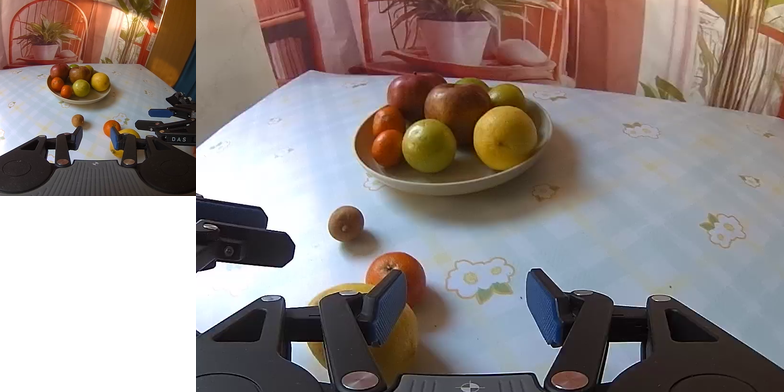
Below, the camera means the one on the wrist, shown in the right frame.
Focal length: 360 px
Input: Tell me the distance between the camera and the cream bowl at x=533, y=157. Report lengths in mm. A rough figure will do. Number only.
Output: 298
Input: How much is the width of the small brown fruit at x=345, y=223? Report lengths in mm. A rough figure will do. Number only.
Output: 29
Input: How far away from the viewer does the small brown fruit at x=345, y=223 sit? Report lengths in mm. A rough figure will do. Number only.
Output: 261
